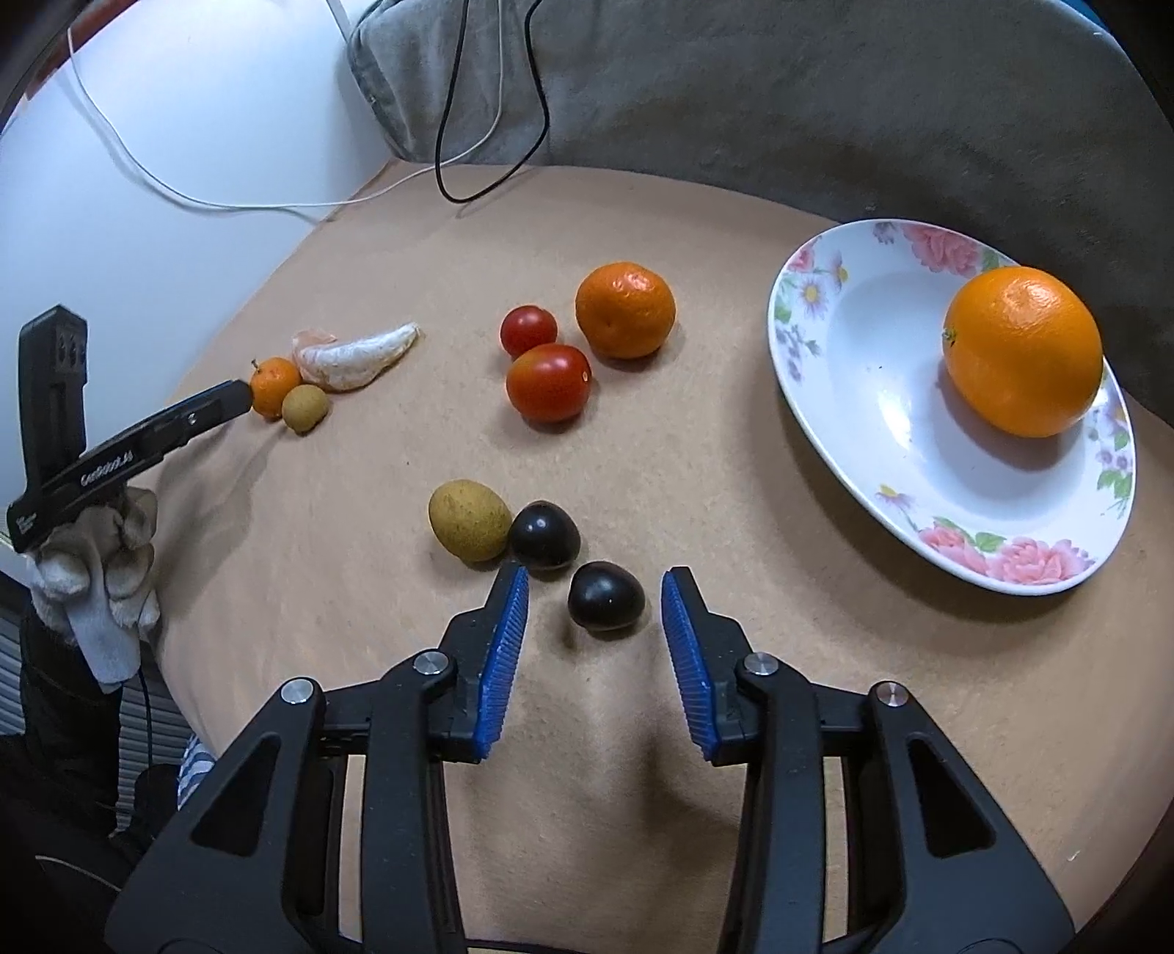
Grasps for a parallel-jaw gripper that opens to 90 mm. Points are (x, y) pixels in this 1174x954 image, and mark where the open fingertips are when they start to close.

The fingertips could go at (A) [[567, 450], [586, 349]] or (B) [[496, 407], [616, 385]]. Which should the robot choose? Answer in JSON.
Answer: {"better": "B", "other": "blocked"}

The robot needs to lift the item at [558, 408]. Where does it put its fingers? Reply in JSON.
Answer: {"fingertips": [[496, 401], [617, 387]]}

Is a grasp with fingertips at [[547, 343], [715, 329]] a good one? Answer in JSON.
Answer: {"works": true}

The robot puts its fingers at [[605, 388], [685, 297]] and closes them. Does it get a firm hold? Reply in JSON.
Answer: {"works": true}

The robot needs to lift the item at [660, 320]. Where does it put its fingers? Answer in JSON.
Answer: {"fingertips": [[537, 339], [726, 325]]}

